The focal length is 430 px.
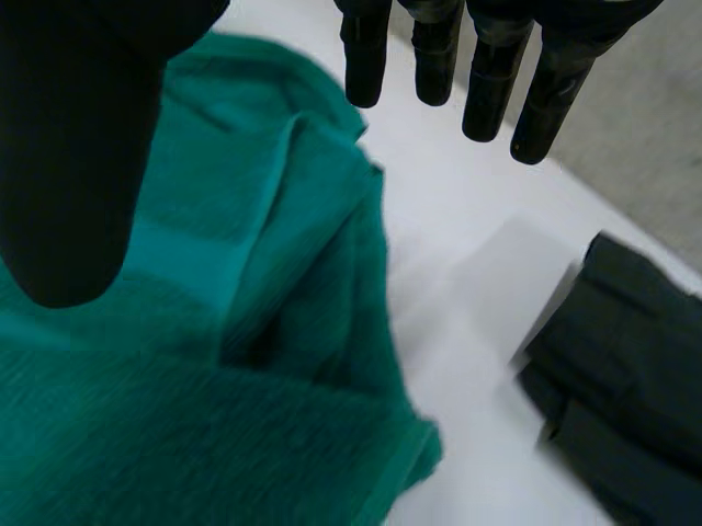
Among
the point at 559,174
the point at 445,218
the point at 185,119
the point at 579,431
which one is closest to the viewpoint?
the point at 579,431

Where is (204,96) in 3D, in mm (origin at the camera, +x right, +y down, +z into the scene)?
(-105, -119, 315)

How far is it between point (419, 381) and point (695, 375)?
0.16 meters

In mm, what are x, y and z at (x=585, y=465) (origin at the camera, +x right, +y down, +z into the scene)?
(133, 115, 240)

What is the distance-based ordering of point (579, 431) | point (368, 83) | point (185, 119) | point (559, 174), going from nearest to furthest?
1. point (368, 83)
2. point (579, 431)
3. point (185, 119)
4. point (559, 174)

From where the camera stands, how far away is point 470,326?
0.31 meters

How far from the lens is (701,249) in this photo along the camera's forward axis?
570 mm

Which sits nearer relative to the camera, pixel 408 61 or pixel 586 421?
pixel 586 421

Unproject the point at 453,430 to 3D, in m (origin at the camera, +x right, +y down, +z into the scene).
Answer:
(0.062, 0.100, 0.251)

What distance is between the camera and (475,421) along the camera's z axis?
261mm

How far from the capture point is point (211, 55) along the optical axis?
319 millimetres

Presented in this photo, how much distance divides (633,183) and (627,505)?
0.49 m

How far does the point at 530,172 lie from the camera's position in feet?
1.84

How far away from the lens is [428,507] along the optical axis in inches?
8.52

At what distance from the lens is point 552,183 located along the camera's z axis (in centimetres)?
56.9

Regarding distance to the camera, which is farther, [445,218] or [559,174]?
[559,174]

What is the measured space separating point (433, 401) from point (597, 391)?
9.7 cm

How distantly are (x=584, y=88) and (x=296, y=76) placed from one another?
0.45m

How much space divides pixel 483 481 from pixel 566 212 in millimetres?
391

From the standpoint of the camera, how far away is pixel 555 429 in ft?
0.83

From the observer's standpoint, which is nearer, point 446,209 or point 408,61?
point 446,209

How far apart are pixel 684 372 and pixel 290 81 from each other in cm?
32.5

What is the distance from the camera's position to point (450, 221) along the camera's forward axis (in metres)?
0.39
